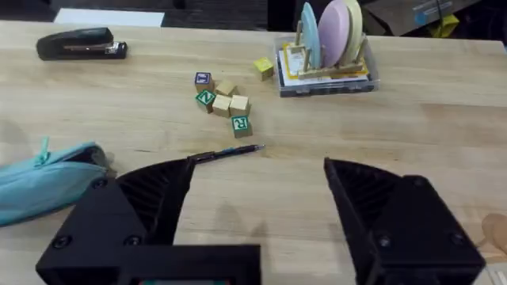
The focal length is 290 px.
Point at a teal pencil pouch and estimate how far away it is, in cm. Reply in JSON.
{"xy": [44, 181], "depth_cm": 42.5}
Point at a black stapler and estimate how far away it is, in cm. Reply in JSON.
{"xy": [85, 43], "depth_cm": 60.2}
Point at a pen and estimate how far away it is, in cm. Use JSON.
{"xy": [203, 157], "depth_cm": 51.6}
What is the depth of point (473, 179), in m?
0.500
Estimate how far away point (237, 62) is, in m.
0.625
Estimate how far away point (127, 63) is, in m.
0.627
